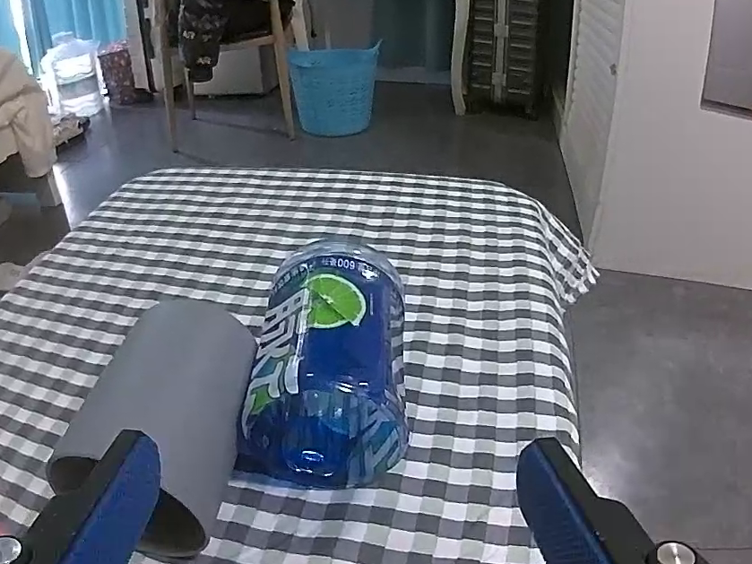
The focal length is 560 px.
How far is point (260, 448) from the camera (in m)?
0.222
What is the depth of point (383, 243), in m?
0.403
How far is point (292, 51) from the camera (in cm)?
192.5
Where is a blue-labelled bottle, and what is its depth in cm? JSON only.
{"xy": [323, 416], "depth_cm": 20.6}
